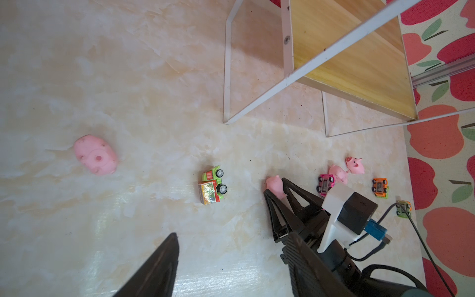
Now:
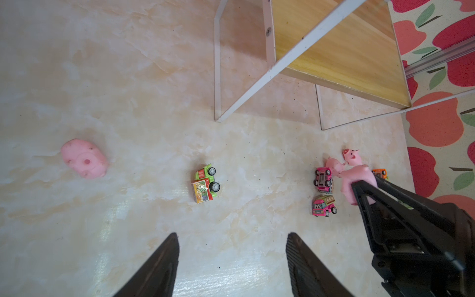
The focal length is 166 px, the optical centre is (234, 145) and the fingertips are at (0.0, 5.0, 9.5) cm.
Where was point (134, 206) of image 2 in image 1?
[142, 204]
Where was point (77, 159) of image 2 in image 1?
[89, 155]
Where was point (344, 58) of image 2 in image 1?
[356, 69]
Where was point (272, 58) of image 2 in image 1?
[290, 67]
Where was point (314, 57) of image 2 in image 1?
[329, 67]
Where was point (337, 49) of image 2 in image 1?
[350, 60]
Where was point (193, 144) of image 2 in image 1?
[202, 145]
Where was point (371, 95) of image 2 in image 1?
[381, 107]
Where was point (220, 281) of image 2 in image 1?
[222, 283]
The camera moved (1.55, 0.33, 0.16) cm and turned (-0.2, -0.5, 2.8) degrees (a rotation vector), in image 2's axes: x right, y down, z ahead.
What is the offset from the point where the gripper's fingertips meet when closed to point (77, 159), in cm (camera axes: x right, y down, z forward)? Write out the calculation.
Same point in image 1: (89, 155)
Lens distortion: small
With the camera's turn undone = (89, 155) rotated by (0.2, 0.5, -2.8) degrees = (92, 161)
Parallax in x = 92 − 77 = 15 px
Pixels from centre = 92 − 234 = -142 px
Depth = (focal length × move right − pixels from centre × move ahead) ÷ parallax = (166 × 1.55 − (-142) × 0.16) ÷ 15 = (257.3 − (-22.72)) ÷ 15 = 280.02 ÷ 15 = 18.7 cm
Right of the camera = (x − centre x) × depth ÷ focal length = (77 − 234) × 18.7 ÷ 166 = -17.7 cm
Down from the camera = (y − centre y) × depth ÷ focal length = (159 − 145) × 18.7 ÷ 166 = 1.6 cm
From the fingertips = (right, down, depth) − fingertips = (-17.7, 1.6, 18.7) − (0.0, 5.0, 9.5) = (-17.7, -3.4, 9.2) cm
Between the fingers? no
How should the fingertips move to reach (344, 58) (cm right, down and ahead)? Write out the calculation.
Same point in image 1: (356, 69)
Lens distortion: small
With the camera's turn undone = (356, 69) rotated by (0.2, 0.5, -2.8) degrees = (355, 62)
Parallax in x = 355 − 344 = 11 px
Pixels from centre = 355 − 234 = 121 px
Depth = (focal length × move right − pixels from centre × move ahead) ÷ parallax = (166 × 1.55 − 121 × 0.16) ÷ 11 = (257.3 − 19.36) ÷ 11 = 237.94 ÷ 11 = 21.6 cm
Right of the camera ≈ 14.3 cm
Down from the camera ≈ -10.6 cm
From the fingertips = (right, down, depth) − fingertips = (14.3, -10.6, 21.6) − (0.0, 5.0, 9.5) = (14.3, -15.6, 12.1) cm
Between the fingers? no
